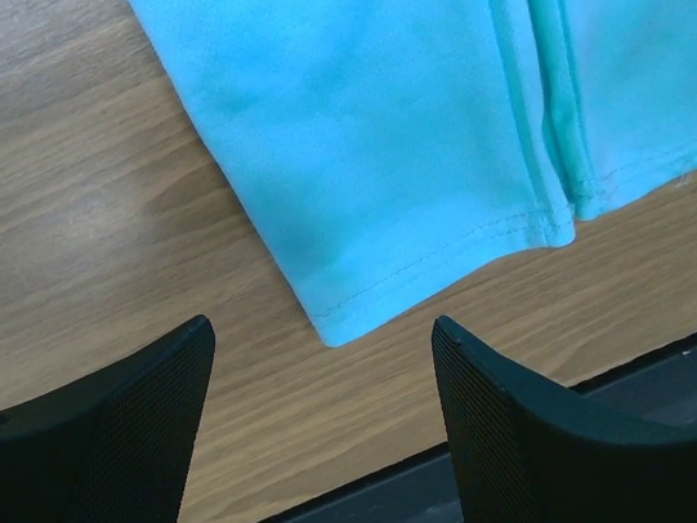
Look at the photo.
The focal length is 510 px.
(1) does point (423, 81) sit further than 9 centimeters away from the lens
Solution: Yes
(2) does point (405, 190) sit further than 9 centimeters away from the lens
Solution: Yes
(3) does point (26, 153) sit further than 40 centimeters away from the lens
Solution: No
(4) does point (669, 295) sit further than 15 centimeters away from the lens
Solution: Yes
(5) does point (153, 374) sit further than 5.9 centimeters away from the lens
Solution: Yes
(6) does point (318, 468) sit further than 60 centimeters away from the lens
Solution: No
